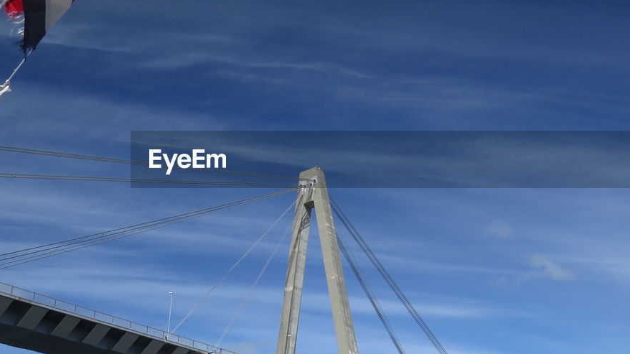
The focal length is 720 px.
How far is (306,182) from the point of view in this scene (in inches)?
2781

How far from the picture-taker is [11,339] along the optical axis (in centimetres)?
4720

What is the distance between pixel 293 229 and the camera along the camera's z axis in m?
68.2

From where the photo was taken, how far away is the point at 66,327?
155 ft

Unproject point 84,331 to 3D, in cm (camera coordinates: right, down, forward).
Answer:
(-1588, 1063, 4913)

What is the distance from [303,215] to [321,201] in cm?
244

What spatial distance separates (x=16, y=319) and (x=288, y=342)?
966 inches

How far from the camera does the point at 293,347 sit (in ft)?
205

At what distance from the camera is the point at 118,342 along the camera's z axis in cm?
5058

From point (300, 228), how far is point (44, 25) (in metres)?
55.3

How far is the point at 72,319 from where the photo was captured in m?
47.3

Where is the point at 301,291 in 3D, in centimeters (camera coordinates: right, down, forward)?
(-128, 1017, 6482)

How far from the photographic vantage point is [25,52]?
43.3 ft

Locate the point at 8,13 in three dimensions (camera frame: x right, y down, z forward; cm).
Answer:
(-574, -306, 1315)

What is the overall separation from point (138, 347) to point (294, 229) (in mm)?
20664

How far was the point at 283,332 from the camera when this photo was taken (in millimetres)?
62745

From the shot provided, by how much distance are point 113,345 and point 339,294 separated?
20.4 meters
